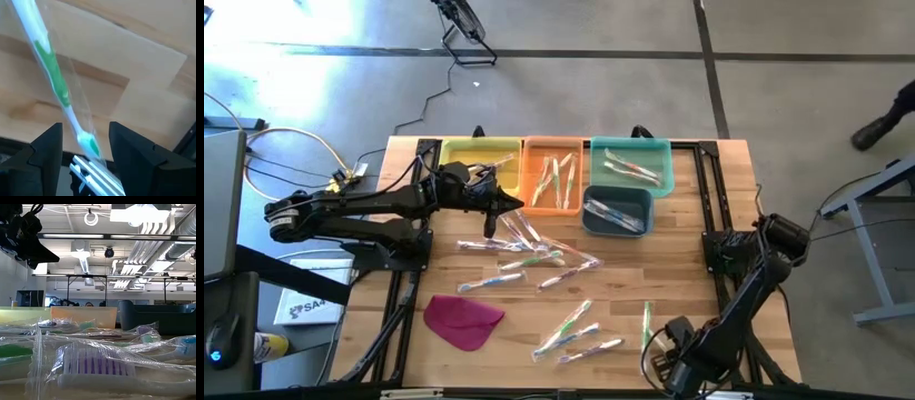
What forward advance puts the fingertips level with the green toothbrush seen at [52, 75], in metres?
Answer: 0.036 m
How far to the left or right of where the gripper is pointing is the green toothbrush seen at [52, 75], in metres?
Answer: left by 0.026 m
